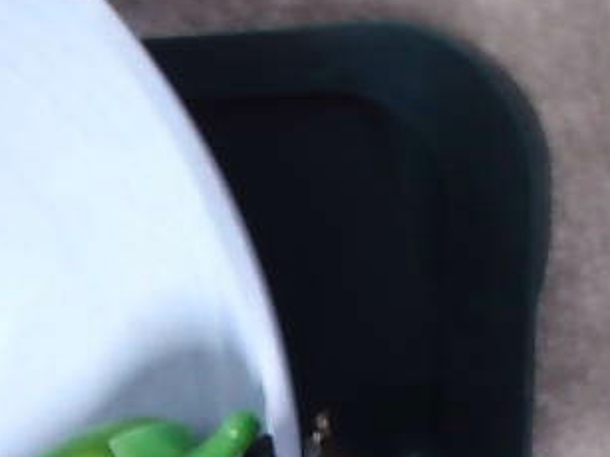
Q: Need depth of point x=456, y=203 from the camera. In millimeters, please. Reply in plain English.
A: In this image, the depth of point x=456, y=203 is roughly 131 millimeters.
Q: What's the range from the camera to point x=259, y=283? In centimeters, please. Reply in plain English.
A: Point x=259, y=283 appears at a camera distance of 12 centimeters.
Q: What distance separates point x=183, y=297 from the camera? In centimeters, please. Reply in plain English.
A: Along the camera's viewing axis, point x=183, y=297 is 14 centimeters out.
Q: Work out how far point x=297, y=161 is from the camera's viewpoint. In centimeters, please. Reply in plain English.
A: From the lens, point x=297, y=161 is about 14 centimeters away.
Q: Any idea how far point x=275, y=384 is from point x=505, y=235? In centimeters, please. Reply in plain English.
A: A straight line from point x=275, y=384 to point x=505, y=235 would be 4 centimeters long.
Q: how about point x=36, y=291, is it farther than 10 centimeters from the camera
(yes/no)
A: yes
